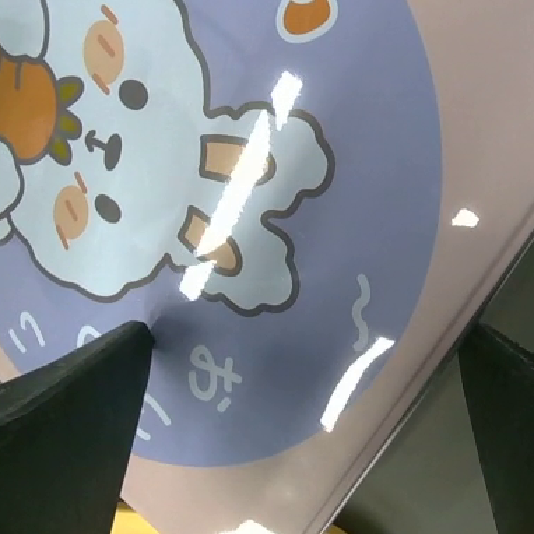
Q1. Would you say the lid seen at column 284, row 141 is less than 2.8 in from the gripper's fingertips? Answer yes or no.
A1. Yes

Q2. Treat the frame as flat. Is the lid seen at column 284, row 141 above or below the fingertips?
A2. Above

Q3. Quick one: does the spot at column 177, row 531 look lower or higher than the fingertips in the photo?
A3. Lower

